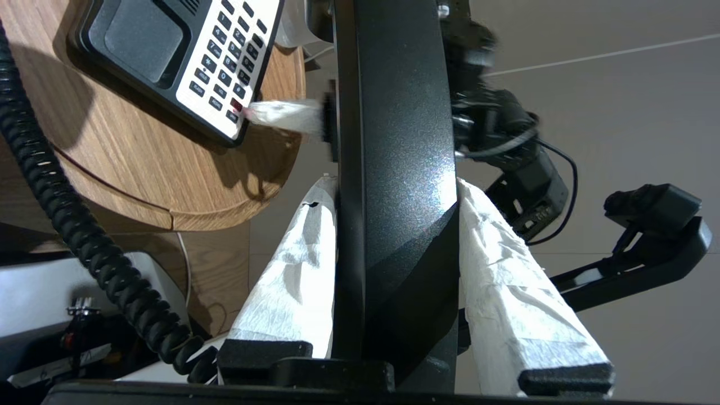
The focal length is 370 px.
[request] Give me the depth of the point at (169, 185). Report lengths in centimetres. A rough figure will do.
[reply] 32 centimetres
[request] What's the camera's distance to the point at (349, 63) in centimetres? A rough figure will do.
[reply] 10 centimetres
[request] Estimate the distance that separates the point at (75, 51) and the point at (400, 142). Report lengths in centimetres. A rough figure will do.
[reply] 27 centimetres
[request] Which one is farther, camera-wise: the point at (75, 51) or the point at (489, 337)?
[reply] The point at (75, 51)
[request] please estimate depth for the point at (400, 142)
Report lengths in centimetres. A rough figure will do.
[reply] 10 centimetres
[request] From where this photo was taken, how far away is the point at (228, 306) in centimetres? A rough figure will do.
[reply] 126 centimetres
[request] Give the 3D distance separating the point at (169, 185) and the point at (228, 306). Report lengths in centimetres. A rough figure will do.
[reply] 104 centimetres
